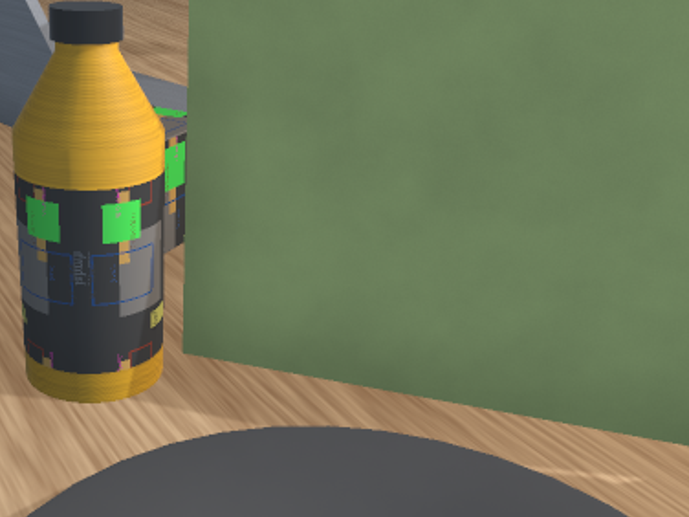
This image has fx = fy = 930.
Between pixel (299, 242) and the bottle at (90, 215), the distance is 97 millimeters.
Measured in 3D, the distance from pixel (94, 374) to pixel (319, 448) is 107 millimeters.
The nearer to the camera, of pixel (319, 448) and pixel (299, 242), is pixel (319, 448).
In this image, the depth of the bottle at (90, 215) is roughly 366 millimeters.
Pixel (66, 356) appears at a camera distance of 390 millimeters.
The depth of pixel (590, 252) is 396 millimeters.
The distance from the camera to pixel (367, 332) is 427 millimeters.
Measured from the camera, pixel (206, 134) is 406 millimeters away.
